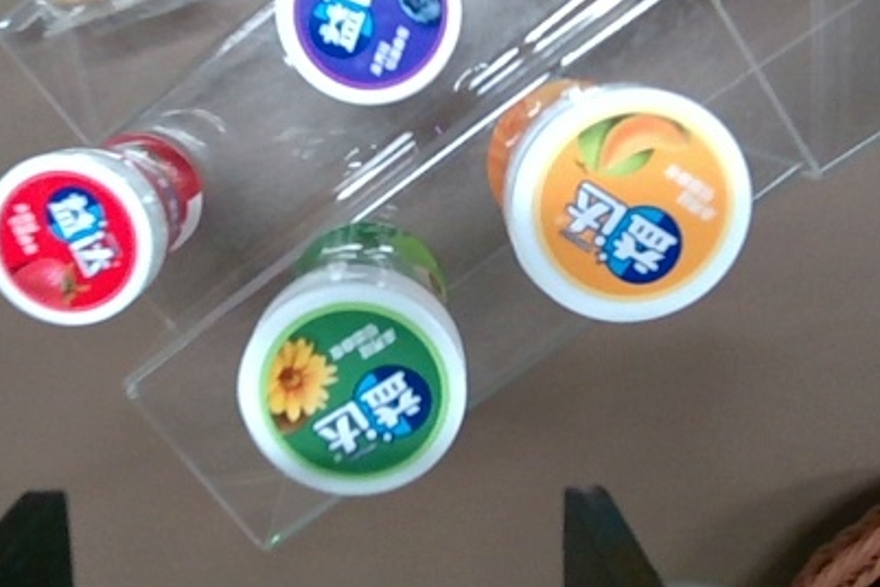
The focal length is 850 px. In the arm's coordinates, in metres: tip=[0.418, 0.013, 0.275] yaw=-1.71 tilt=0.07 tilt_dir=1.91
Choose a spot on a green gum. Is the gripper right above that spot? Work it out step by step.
Green gum: pixel (351, 382)
Spot straight below the gripper: (350, 396)
Error right in the image: about -0.001 m
Error up in the image: about 0.004 m
Image right, in the arm's axes = (cos(yaw), sin(yaw)) = (cos(-1.71), sin(-1.71)) = (-0.139, -0.990)
Image up, in the arm's axes = (-sin(yaw), cos(yaw)) = (0.990, -0.139)
Move = error right * image right + error up * image up = -0.001 * (-0.139, -0.990) + 0.004 * (0.990, -0.139) = (0.004, 0.000) m
Target = tip + move = (0.418, 0.013) + (0.004, 0.000) = (0.422, 0.013) m
Length of the move = sqrt(0.004^2 + 0.000^2) = 0.004 m
Lined up (within 0.02 m)? 0.004 < 0.02, so yes
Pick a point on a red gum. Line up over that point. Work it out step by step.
Red gum: pixel (79, 231)
Spot straight below the gripper: (350, 396)
Error right in the image: about -0.090 m
Error up in the image: about 0.030 m
Image right, in the arm's axes = (cos(yaw), sin(yaw)) = (cos(-1.71), sin(-1.71)) = (-0.139, -0.990)
Image up, in the arm's axes = (-sin(yaw), cos(yaw)) = (0.990, -0.139)
Move = error right * image right + error up * image up = -0.090 * (-0.139, -0.990) + 0.030 * (0.990, -0.139) = (0.042, 0.085) m
Target = tip + move = (0.418, 0.013) + (0.042, 0.085) = (0.460, 0.098) m
Length of the move = sqrt(0.042^2 + 0.085^2) = 0.095 m
Already lined up (within 0.02 m)? 0.095 >= 0.02, so no
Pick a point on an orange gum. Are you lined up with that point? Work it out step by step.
Orange gum: pixel (629, 200)
Spot straight below the gripper: (350, 396)
Error right in the image: about 0.064 m
Error up in the image: about 0.047 m
Image right, in the arm's axes = (cos(yaw), sin(yaw)) = (cos(-1.71), sin(-1.71)) = (-0.139, -0.990)
Image up, in the arm's axes = (-sin(yaw), cos(yaw)) = (0.990, -0.139)
Move = error right * image right + error up * image up = 0.064 * (-0.139, -0.990) + 0.047 * (0.990, -0.139) = (0.038, -0.070) m
Target = tip + move = (0.418, 0.013) + (0.038, -0.070) = (0.456, -0.057) m
Length of the move = sqrt(0.038^2 + (-0.070)^2) = 0.080 m
Lined up (within 0.02 m)? 0.080 >= 0.02, so no
